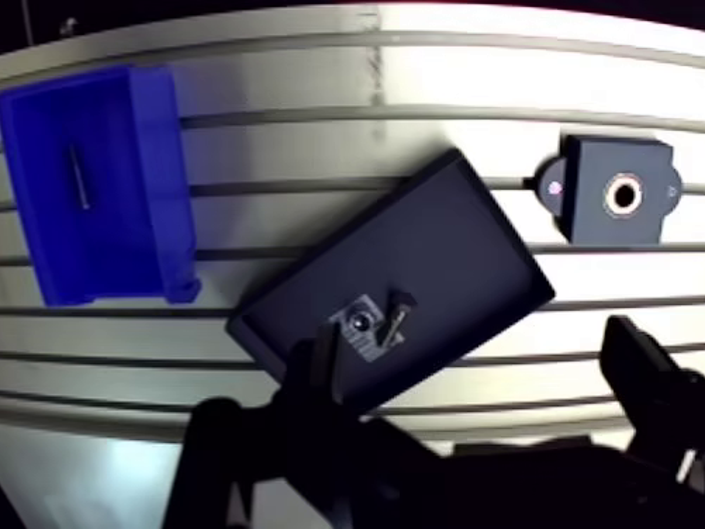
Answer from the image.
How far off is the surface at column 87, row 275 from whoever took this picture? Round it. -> Roughly 38 centimeters
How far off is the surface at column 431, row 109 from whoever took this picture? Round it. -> Roughly 35 centimeters
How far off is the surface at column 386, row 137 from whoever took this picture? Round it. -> Roughly 36 centimeters
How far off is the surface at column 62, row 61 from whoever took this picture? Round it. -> Roughly 34 centimeters
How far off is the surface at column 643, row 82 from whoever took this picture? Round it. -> Roughly 33 centimeters
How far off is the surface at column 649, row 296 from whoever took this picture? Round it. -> Roughly 40 centimeters
